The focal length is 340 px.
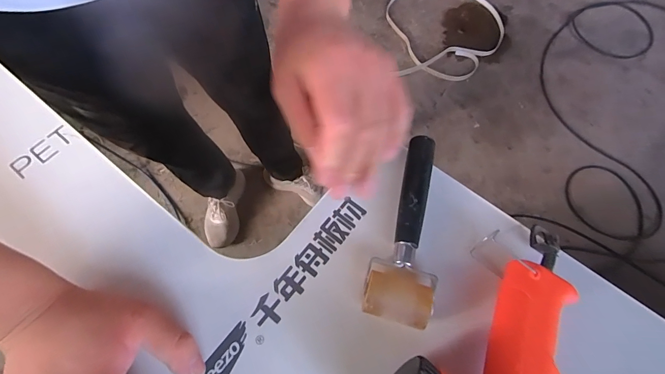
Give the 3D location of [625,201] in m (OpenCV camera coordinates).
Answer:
(1.117, 0.057, 1.285)

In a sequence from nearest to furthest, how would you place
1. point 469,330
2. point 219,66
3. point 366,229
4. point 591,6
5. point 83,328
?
point 83,328 → point 469,330 → point 366,229 → point 219,66 → point 591,6

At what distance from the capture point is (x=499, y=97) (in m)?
1.37

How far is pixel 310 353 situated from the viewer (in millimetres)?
280

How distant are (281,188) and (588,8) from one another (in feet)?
5.40

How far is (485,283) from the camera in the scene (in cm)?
29.8

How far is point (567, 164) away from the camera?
1.30 metres

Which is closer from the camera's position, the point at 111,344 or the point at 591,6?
the point at 111,344

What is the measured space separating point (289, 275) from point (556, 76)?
1.56 metres

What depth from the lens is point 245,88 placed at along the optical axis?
2.092 ft

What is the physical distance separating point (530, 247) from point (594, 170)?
128.8cm

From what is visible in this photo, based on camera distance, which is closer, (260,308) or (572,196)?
(260,308)

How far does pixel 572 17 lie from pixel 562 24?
115mm

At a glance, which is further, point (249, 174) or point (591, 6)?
point (591, 6)

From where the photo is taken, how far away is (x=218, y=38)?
579 millimetres

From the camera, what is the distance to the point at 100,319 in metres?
0.24

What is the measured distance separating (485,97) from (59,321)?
1.46m

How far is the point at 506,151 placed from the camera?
4.307ft

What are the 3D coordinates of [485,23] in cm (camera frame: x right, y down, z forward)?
(69.0, -73.8, 151.9)

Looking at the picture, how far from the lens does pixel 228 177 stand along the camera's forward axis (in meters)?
1.01

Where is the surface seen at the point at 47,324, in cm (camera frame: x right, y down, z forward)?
(-19.6, 9.5, 23.2)

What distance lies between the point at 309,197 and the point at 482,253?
2.852ft

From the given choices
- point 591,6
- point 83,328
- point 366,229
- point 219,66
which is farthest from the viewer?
point 591,6
